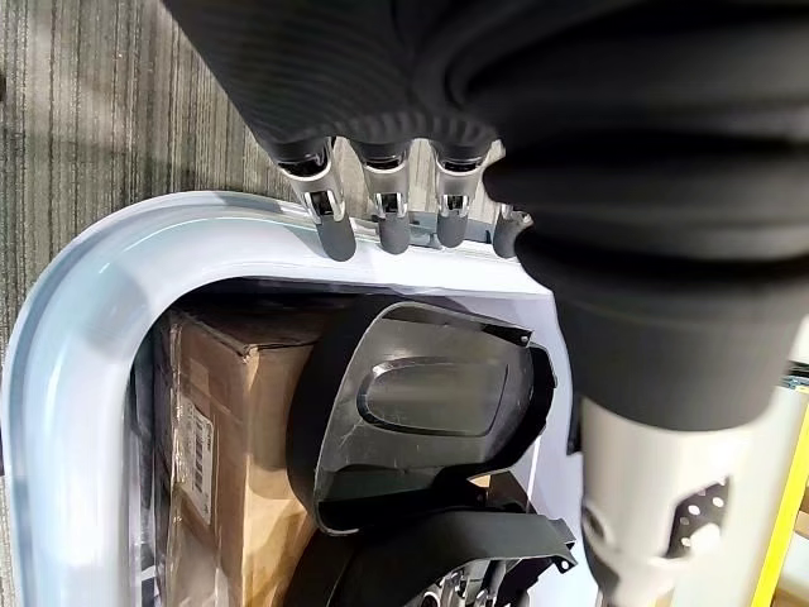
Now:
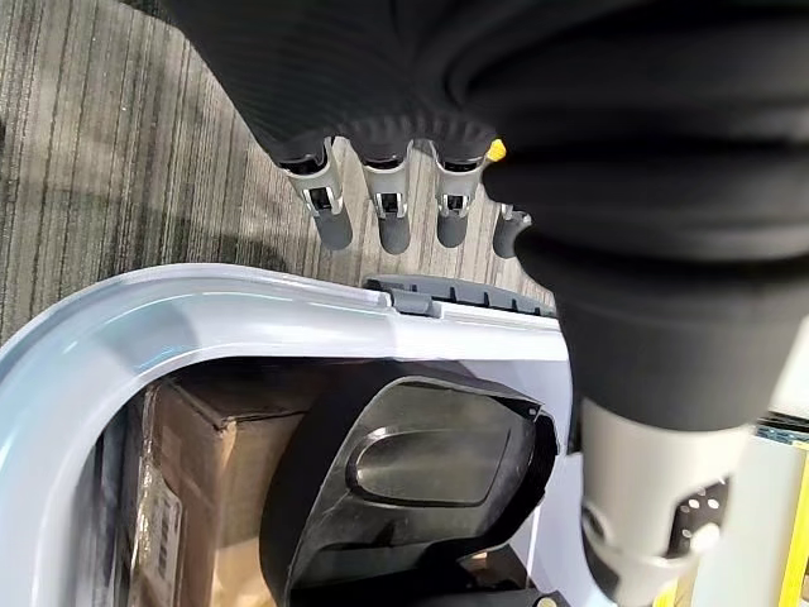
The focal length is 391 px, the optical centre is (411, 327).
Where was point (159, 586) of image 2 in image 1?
[197, 498]
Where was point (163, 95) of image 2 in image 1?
[158, 38]
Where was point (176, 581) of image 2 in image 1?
[212, 492]
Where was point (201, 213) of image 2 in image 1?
[205, 163]
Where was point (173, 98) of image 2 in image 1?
[168, 41]
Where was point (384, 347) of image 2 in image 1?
[387, 275]
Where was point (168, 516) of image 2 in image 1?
[201, 437]
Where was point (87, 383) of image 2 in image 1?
[130, 290]
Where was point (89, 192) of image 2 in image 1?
[93, 144]
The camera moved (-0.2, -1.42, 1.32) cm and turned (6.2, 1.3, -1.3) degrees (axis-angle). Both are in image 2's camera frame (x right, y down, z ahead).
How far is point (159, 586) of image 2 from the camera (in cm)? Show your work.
In image 1: (197, 498)
Lens distortion: small
With the camera's turn undone = (197, 498) rotated by (-6.2, -1.3, 1.3) degrees = (168, 548)
Shift in y = 548 - 586 = -38 px
Pixels from centre = 548 - 327 = 221 px
Depth = (focal length · move down - pixels from centre · move ahead) / shift = (391 · (-1.42) - 221 · 1.32) / (-38) = (-555.22 - 291.72) / (-38) = -846.94 / (-38) = 22.3 cm
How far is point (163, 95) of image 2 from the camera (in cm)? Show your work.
In image 1: (158, 38)
Lens distortion: small
With the camera's turn undone = (158, 38) rotated by (-6.2, -1.3, 1.3) degrees = (169, 90)
Shift in x = 169 - 163 = 6 px, too small to triangulate
Depth by eye ≈ 44.8 cm
